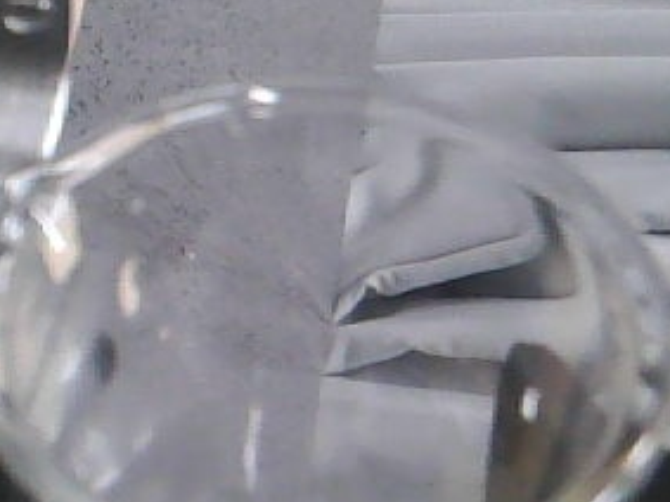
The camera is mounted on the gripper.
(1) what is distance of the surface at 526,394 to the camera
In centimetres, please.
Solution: ~12 cm
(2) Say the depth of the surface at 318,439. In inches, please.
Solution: ~4 in
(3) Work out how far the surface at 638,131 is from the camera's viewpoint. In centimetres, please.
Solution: ~61 cm
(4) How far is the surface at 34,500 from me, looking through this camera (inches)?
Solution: ~4 in
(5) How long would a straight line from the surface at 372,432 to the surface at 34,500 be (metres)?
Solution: ~0.03 m
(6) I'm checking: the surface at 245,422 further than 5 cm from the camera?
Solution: yes
